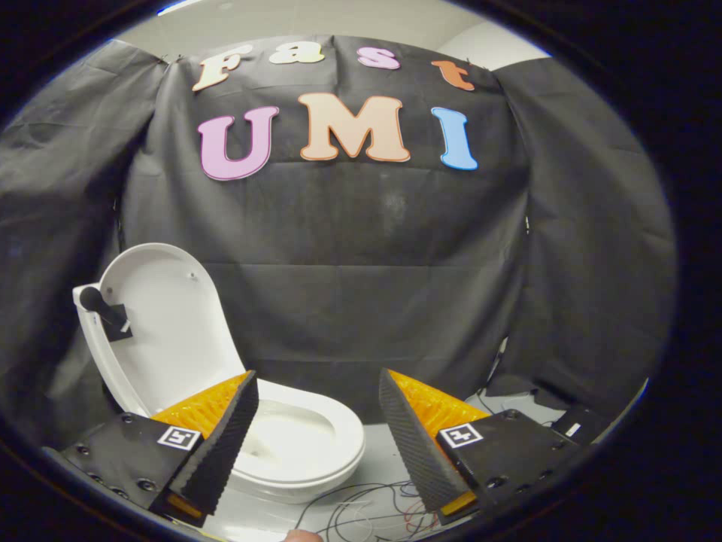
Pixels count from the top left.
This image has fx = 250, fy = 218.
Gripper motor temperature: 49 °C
> is the surface at 230,185 closer than 40 inches to the camera
(yes/no)
yes
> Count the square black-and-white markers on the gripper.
There are two square markers on the gripper.
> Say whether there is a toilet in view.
Yes, there is.
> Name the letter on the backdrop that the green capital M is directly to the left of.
The I, but the M is orange, not green.
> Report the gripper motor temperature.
The gripper motor temperature is 49 °C.
> depth from camera for the floor near 378,445
Measure in inches.
~25.8 inches
